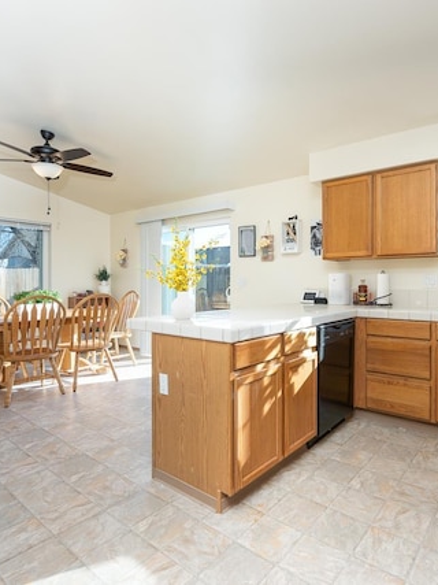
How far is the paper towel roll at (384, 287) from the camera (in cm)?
327.3
